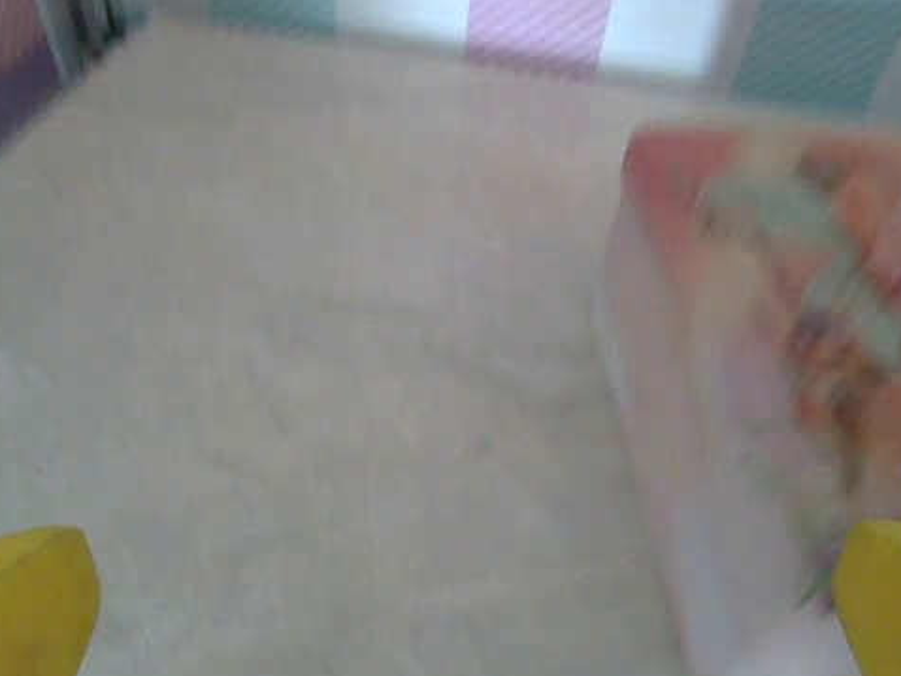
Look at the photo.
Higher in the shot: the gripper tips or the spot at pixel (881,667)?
The gripper tips.
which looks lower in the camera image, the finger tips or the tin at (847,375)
The finger tips.
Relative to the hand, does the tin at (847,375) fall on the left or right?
Right.
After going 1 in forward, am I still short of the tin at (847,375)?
Yep.
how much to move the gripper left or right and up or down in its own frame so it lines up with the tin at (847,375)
Right by 3.8 in and down by 1.1 in.
